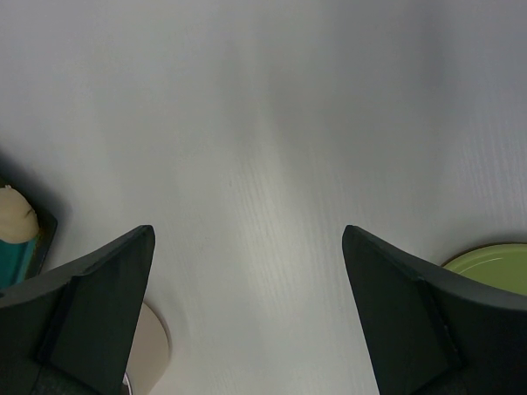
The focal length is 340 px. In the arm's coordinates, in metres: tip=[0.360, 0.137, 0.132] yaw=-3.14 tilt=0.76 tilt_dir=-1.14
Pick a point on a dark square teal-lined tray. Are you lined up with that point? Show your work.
Dark square teal-lined tray: at (0, 264)
Going straight down, the gripper lands at: (308, 186)
Error right in the image ~ -0.364 m
Error up in the image ~ -0.115 m
Image right, in the arm's axes = (cos(yaw), sin(yaw)) = (cos(-3.14), sin(-3.14)) = (-1.000, -0.002)
Image up, in the arm's axes = (-sin(yaw), cos(yaw)) = (0.002, -1.000)
Move = error right * image right + error up * image up = -0.364 * (-1.000, -0.002) + (-0.115) * (0.002, -1.000) = (0.364, 0.116) m
Goal = tip + move = (0.360, 0.137) + (0.364, 0.116) = (0.724, 0.253) m
Length of the move = sqrt(0.364**2 + 0.116**2) = 0.382 m
Lined up (within 0.02 m)? 0.382 >= 0.02, so no
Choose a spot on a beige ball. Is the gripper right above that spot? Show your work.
Beige ball: at (8, 215)
Going straight down, the gripper lands at: (308, 186)
Error right in the image ~ -0.280 m
Error up in the image ~ -0.039 m
Image right, in the arm's axes = (cos(yaw), sin(yaw)) = (cos(-3.14), sin(-3.14)) = (-1.000, -0.002)
Image up, in the arm's axes = (-sin(yaw), cos(yaw)) = (0.002, -1.000)
Move = error right * image right + error up * image up = -0.280 * (-1.000, -0.002) + (-0.039) * (0.002, -1.000) = (0.280, 0.040) m
Goal = tip + move = (0.360, 0.137) + (0.280, 0.040) = (0.640, 0.177) m
Length of the move = sqrt(0.280**2 + 0.040**2) = 0.283 m
Lined up (within 0.02 m)? 0.283 >= 0.02, so no
